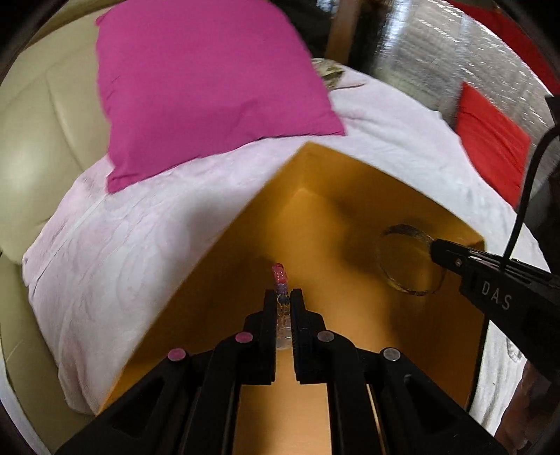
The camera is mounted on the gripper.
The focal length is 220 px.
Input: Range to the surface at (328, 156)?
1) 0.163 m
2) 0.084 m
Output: 1)
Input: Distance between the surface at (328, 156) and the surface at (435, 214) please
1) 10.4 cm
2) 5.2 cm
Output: 1)
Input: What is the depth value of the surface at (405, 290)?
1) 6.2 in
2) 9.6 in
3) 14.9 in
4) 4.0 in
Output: 1)
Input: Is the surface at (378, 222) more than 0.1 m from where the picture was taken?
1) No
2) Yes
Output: 2)
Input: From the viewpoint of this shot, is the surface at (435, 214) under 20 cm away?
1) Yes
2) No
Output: 1)
